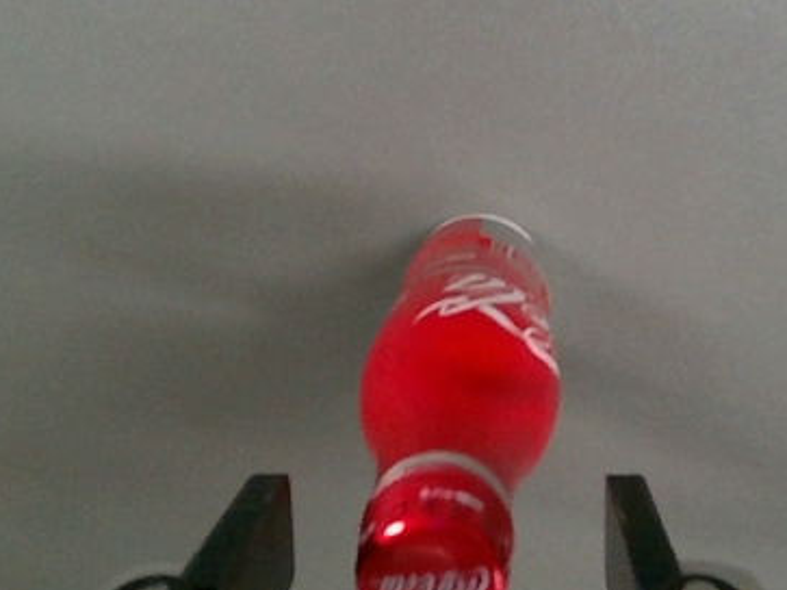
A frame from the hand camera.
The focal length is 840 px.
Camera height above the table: 30.9 centimeters
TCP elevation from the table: 16.9 centimeters
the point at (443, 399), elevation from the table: 14.0 centimeters
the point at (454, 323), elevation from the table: 11.6 centimeters
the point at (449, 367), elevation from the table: 13.1 centimeters
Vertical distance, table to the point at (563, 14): 0.0 centimeters
